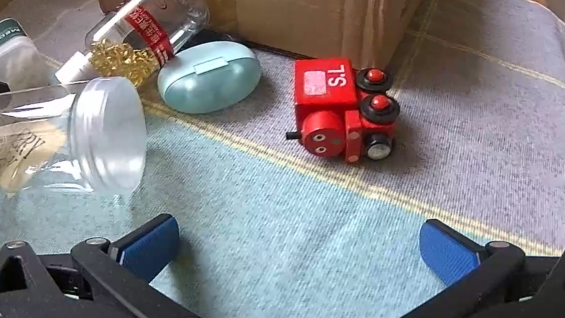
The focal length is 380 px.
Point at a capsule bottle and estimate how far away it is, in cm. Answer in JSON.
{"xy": [138, 36], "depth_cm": 18.3}
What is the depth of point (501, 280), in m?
0.071
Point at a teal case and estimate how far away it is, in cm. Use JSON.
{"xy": [211, 76], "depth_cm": 19.2}
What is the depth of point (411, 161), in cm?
18.3
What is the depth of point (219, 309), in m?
0.129
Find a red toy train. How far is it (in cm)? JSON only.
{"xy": [343, 106], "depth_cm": 17.1}
